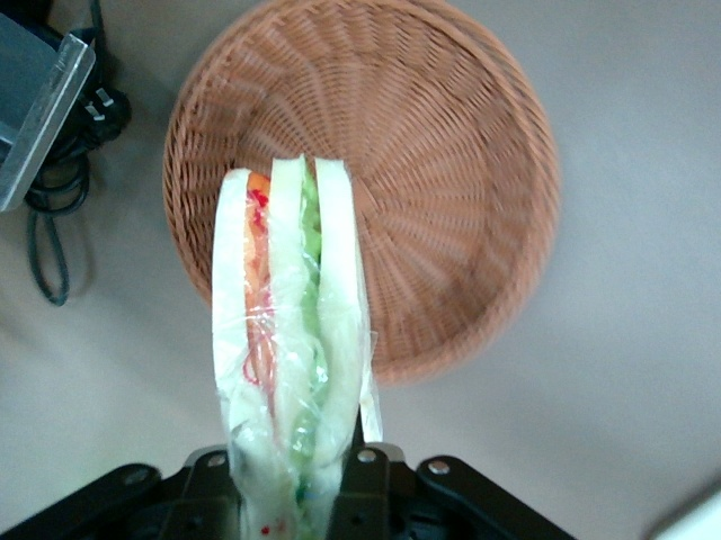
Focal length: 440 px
Query: Does the point at 484,83 or the sandwich sit farther from the camera?
Result: point at 484,83
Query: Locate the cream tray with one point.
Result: cream tray not visible
Query: Give a pixel on the round reddish-brown basket, and its distance along the optical axis in inches.
Result: 451,203, 13.6 in
